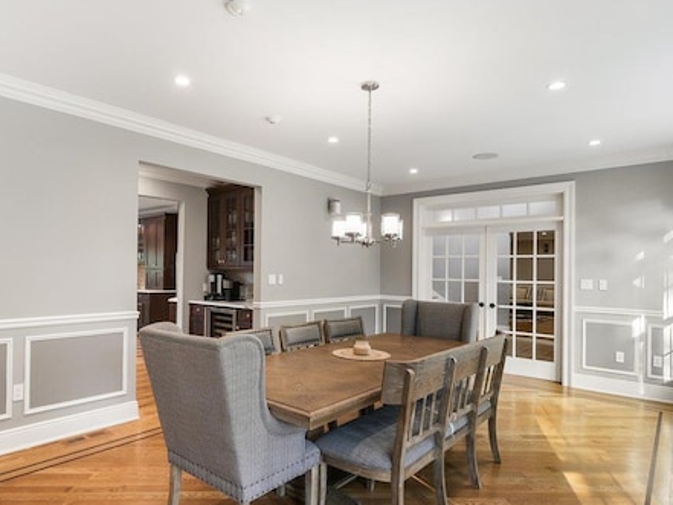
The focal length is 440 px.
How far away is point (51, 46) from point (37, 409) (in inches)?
92.5

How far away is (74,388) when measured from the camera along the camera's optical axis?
3034mm

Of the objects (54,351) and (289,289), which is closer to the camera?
(54,351)

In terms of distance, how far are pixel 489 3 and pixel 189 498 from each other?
9.55ft

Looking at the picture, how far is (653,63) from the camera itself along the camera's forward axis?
9.53ft

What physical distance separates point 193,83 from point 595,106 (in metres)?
2.90

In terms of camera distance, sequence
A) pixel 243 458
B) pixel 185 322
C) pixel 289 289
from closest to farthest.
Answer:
pixel 243 458 < pixel 289 289 < pixel 185 322

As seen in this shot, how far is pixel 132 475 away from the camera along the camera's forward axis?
2482 millimetres

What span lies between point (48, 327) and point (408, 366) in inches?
100.0

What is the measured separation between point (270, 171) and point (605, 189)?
3.47m

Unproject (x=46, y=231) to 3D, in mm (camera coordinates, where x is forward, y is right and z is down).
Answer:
(2904, -2039, -152)

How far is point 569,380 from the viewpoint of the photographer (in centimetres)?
506

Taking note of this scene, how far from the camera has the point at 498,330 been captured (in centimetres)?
561

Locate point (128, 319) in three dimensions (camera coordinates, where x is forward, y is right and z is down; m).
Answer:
(3.41, -1.69, 0.55)

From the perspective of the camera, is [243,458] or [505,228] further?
[505,228]

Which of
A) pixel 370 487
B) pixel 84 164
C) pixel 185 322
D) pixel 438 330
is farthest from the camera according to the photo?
pixel 185 322

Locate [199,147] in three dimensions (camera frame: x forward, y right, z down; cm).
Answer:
(395, -126, -95)

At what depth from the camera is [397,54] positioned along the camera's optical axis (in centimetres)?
265

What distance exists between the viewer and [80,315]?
3.08m

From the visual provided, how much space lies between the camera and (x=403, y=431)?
192 centimetres

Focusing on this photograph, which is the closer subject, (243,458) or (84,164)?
(243,458)

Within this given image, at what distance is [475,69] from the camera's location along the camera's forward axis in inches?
114

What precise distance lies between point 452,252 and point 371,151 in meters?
2.04
